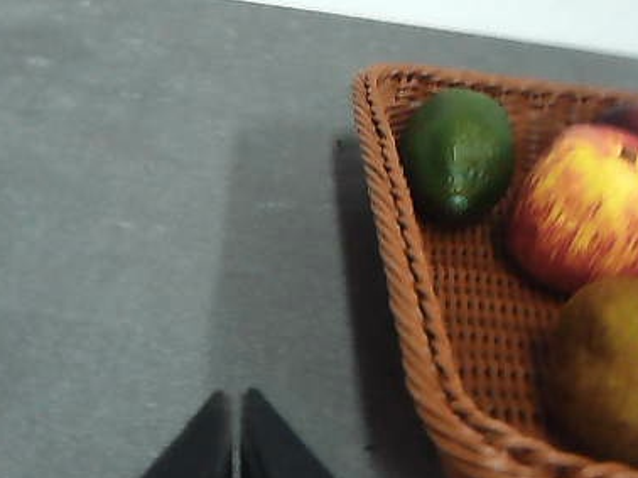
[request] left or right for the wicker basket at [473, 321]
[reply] I'd say right.
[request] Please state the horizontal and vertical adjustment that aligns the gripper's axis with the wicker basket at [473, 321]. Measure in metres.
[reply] Go 0.100m right and 0.081m down.
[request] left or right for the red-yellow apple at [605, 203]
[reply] I'd say right.
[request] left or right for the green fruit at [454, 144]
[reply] I'd say right.
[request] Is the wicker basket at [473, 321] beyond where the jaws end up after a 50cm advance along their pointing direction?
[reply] No.
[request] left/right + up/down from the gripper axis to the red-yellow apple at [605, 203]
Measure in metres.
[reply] You'd move 0.149m right and 0.029m down.
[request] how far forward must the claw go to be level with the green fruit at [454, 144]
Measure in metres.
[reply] Around 0.248m to go.
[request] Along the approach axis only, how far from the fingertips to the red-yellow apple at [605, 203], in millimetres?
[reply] Looks like 193mm.
